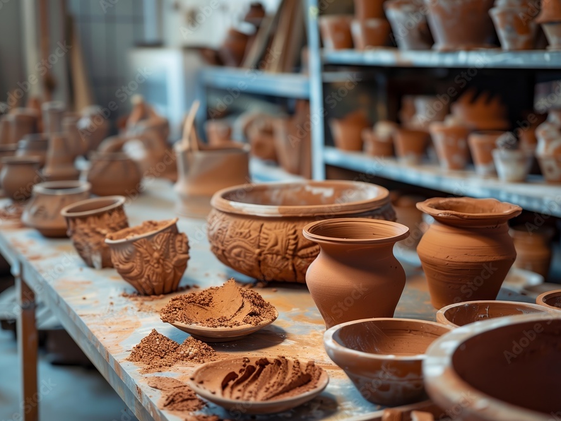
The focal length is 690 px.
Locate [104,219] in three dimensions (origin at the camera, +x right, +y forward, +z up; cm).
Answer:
(-64, 252, -3)

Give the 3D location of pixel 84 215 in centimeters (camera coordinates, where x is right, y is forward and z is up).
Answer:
(-71, 250, -2)

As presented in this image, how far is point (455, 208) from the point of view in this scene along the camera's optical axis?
6.65ft

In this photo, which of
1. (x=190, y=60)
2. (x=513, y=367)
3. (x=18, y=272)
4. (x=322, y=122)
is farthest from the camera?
(x=190, y=60)

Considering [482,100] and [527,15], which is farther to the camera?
[482,100]

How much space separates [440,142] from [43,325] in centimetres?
232

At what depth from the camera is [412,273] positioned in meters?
2.40

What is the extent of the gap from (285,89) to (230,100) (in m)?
1.91

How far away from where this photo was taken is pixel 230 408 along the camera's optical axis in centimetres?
137

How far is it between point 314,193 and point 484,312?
1.04 metres

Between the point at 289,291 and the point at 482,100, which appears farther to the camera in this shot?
the point at 482,100

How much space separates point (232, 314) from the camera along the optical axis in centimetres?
183

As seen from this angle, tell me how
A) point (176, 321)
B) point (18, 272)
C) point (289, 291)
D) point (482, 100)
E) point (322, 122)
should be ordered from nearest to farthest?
point (176, 321)
point (289, 291)
point (18, 272)
point (482, 100)
point (322, 122)

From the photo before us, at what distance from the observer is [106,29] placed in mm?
7997

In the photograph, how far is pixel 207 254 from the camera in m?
2.68

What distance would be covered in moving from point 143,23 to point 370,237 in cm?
695

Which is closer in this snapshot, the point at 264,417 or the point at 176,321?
the point at 264,417

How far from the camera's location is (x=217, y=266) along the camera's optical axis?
251cm

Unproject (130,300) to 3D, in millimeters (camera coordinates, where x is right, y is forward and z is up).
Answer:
(-465, 2145, -277)

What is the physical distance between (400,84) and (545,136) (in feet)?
5.58

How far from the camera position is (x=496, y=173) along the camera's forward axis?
3375 mm

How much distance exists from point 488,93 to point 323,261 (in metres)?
2.47

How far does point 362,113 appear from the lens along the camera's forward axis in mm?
4324
